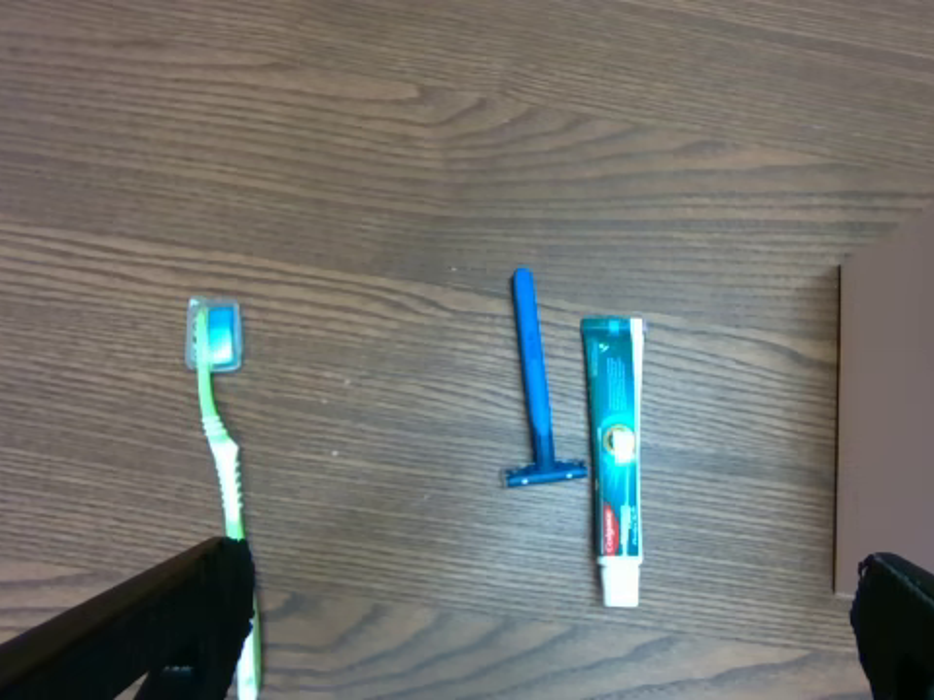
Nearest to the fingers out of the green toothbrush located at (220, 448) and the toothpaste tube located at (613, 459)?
The toothpaste tube.
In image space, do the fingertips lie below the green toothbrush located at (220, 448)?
Yes.
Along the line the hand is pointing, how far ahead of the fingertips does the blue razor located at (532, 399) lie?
About 0.204 metres.
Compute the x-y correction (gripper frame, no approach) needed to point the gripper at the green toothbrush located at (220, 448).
0.156 metres left, 0.100 metres down.
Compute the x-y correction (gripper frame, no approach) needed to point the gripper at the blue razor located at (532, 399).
0.009 metres left, 0.089 metres down.
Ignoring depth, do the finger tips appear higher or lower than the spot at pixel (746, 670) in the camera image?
Higher.
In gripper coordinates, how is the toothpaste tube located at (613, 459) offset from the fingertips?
0.031 metres right, 0.111 metres down, 0.183 metres forward.
